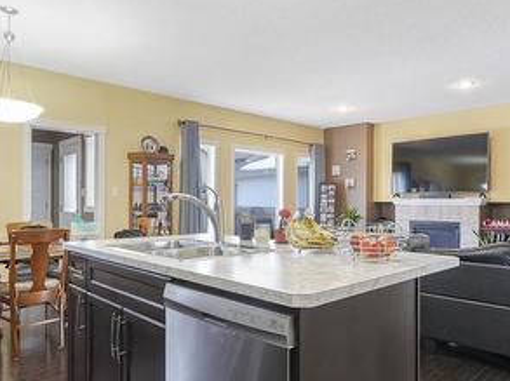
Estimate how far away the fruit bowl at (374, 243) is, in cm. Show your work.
Opposite edges: (349, 244), (399, 245)
Real size ≈ 18.8 cm
Size in pixels = √((399 - 349)² + (245 - 244)²) = 50 px
Focal length ≈ 420 px
Depth = focal length · real size / size in pixels = 420 · 18.8 / 50 = 157.9 cm
